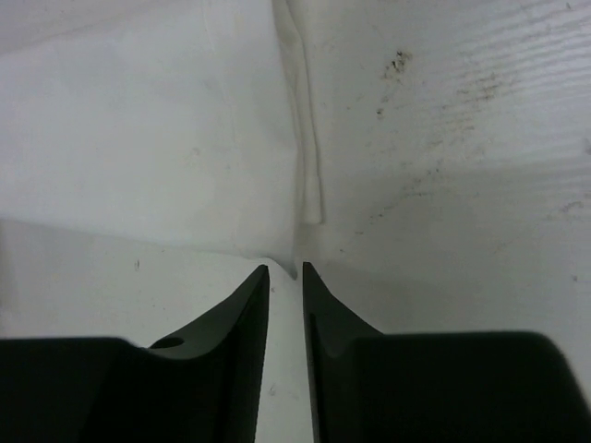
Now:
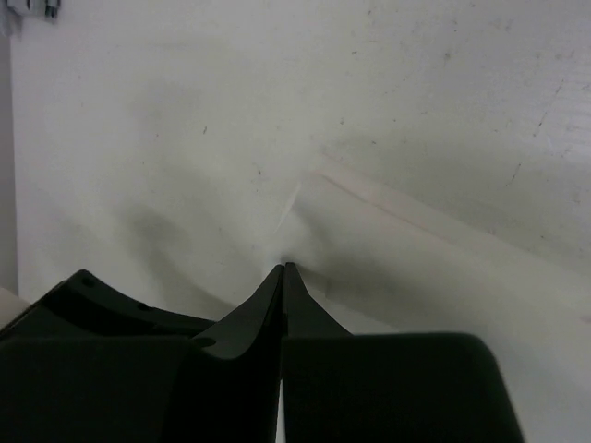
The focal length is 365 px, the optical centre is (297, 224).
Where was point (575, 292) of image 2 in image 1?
[156, 29]
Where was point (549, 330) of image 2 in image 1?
[159, 63]
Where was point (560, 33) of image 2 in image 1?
out of view
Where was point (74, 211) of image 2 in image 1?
out of view
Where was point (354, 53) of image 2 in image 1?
out of view
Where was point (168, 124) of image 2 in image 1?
out of view
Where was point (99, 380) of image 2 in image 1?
on the gripper
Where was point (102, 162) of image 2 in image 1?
out of view
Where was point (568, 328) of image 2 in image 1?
[163, 54]
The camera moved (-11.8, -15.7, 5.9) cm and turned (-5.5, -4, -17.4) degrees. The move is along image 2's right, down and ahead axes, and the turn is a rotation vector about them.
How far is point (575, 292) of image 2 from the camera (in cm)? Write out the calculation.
Same point in image 1: (156, 29)
Lens distortion: small
With the camera's turn undone = (156, 29) rotated by (5.5, 4, 17.4) degrees = (249, -46)
Disparity in y = -46 - 292 = -338 px
Pixels from centre = -46 - 224 = -270 px
Depth = (focal length × move down - pixels from centre × move ahead) / disparity = (365 × (-15.7) - (-270) × 5.9) / (-338) = (-5730.5 - (-1593)) / (-338) = -4137.5 / (-338) = 12.2 cm
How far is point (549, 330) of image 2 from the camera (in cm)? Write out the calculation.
Same point in image 1: (159, 63)
Lens distortion: small
With the camera's turn undone = (159, 63) rotated by (5.5, 4, 17.4) degrees = (242, -9)
Disparity in y = -9 - 330 = -339 px
Pixels from centre = -9 - 224 = -233 px
Depth = (focal length × move down - pixels from centre × move ahead) / disparity = (365 × (-15.7) - (-233) × 5.9) / (-339) = (-5730.5 - (-1374.7)) / (-339) = -4355.8 / (-339) = 12.8 cm
